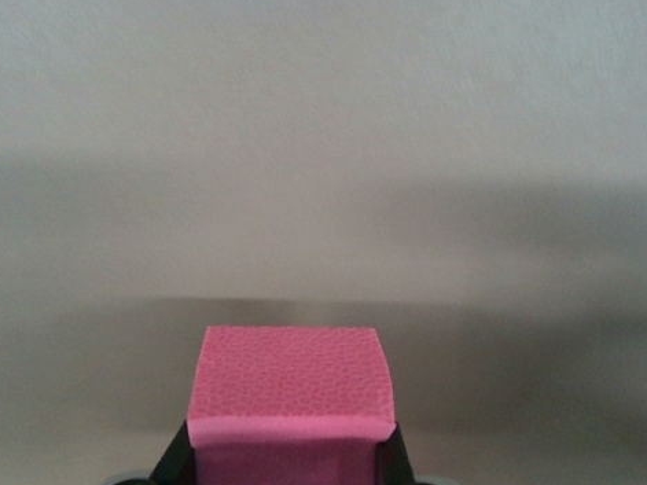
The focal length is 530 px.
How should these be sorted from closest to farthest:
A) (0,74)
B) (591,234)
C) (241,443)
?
(241,443) < (0,74) < (591,234)

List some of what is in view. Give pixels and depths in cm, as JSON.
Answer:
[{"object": "deep pink block", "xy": [285, 458], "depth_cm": 14.2}]

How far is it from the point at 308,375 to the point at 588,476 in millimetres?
217

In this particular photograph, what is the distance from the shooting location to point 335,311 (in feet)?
0.827

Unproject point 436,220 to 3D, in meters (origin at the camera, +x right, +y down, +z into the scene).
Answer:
(0.051, -0.010, 0.243)

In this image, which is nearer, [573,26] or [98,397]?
[573,26]

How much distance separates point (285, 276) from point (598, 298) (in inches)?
6.04

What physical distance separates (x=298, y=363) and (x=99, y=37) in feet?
0.507

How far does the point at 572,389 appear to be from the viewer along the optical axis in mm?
271

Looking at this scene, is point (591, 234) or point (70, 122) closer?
point (70, 122)

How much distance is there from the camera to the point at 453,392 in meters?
0.268

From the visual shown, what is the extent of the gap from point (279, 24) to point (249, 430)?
0.160m

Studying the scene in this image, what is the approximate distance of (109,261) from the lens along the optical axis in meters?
0.240

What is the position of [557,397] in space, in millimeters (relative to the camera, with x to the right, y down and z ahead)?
(121, 81, 272)

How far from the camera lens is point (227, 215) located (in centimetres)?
23.8

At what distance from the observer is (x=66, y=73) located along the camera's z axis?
0.219 metres

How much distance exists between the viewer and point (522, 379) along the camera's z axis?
0.268 metres

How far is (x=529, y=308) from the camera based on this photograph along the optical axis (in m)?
0.258
